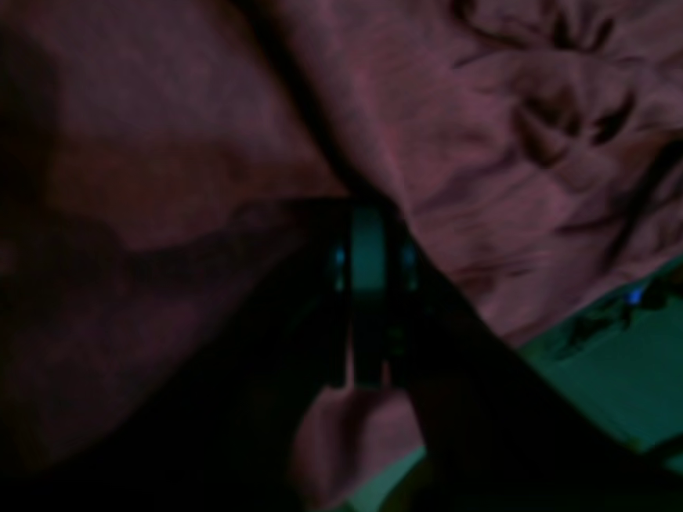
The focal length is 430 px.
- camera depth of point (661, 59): 18.5 cm.
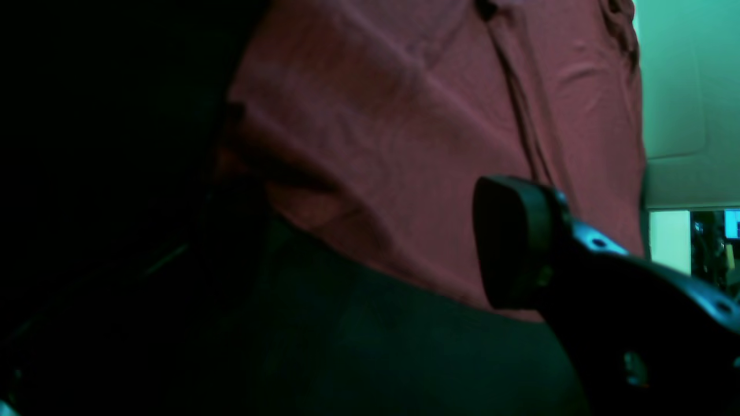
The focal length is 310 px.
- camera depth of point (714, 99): 53.1 cm.
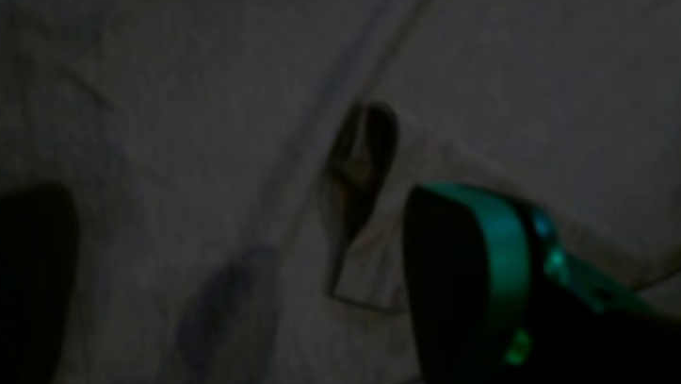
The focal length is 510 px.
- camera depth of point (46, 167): 12.3 cm.
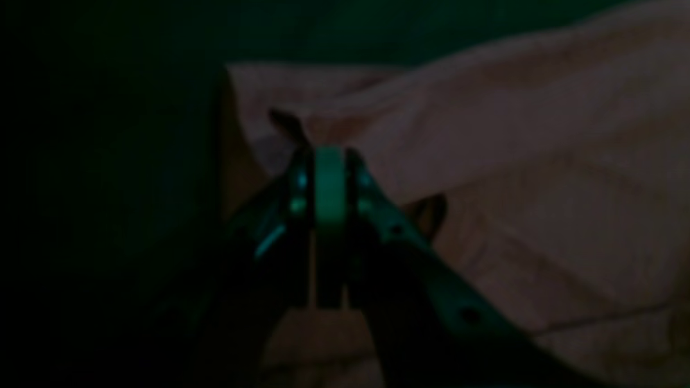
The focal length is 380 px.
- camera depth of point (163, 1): 19.1 cm.
